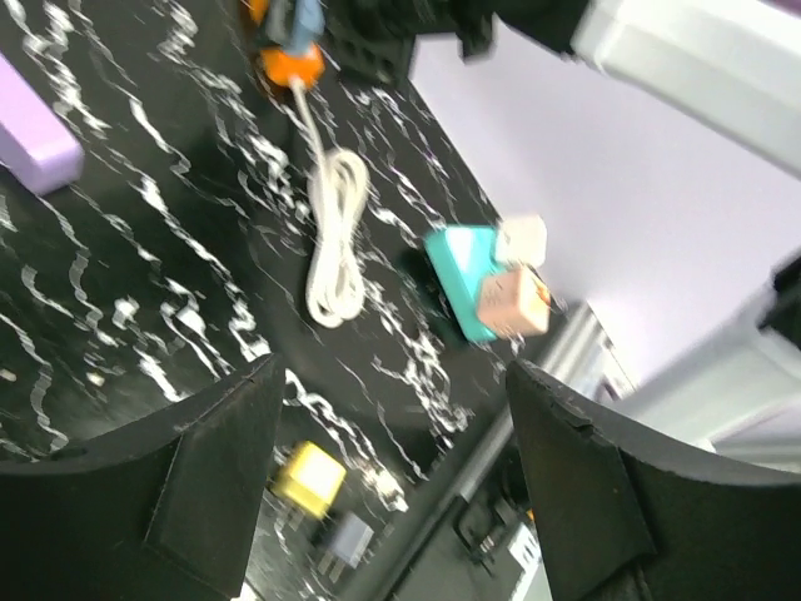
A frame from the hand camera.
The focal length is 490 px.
[INFO] true width of the yellow plug: 4.9cm
[INFO] the purple power strip seen at (40,150) distance from the yellow plug seen at (309,481): 30.0cm
